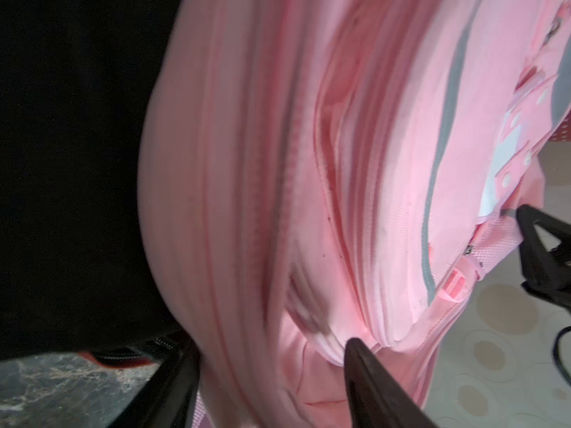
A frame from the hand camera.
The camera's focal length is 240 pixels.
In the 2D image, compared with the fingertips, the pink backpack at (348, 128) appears higher.
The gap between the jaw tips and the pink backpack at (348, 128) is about 3.2 in.
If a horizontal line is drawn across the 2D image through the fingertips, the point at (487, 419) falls below it.
